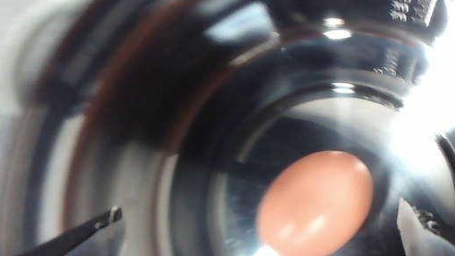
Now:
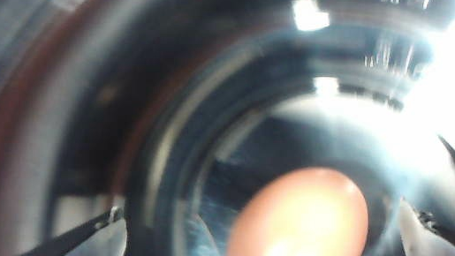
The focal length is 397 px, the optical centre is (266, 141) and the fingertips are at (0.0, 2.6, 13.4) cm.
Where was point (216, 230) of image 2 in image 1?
[247, 200]
